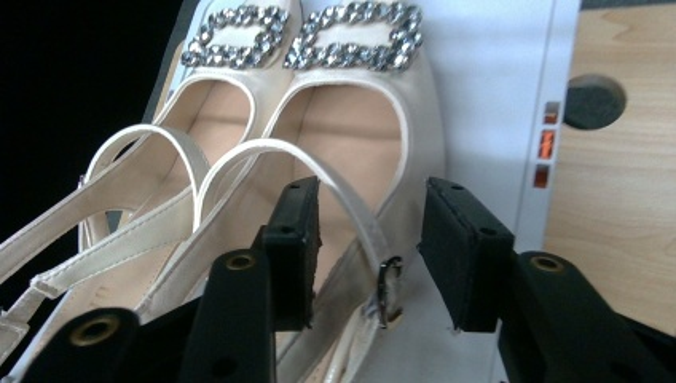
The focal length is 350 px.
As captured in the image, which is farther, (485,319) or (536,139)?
(536,139)

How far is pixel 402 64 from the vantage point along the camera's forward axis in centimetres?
12.2

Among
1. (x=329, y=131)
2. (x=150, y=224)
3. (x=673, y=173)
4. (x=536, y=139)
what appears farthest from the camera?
(x=673, y=173)

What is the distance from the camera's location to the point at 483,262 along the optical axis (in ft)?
0.24

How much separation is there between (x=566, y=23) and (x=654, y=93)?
19.2cm

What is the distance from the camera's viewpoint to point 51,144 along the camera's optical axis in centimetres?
112.5

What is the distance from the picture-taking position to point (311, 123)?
0.17 metres

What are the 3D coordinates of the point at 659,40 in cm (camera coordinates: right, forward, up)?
(25.4, 27.3, 11.9)

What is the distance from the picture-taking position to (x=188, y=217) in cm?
12.7

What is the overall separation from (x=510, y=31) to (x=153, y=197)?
19.8cm

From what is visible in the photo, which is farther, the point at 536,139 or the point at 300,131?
the point at 300,131

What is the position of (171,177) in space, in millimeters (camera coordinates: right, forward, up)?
(-94, 195, 7)

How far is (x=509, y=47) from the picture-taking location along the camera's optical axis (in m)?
0.15

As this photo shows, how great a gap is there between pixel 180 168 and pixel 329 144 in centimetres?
8.9

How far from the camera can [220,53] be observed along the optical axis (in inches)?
6.72

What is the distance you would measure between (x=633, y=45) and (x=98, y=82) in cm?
147.5

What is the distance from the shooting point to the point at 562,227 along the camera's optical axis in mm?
273

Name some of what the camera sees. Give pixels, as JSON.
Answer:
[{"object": "small metal buckle", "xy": [386, 291]}]
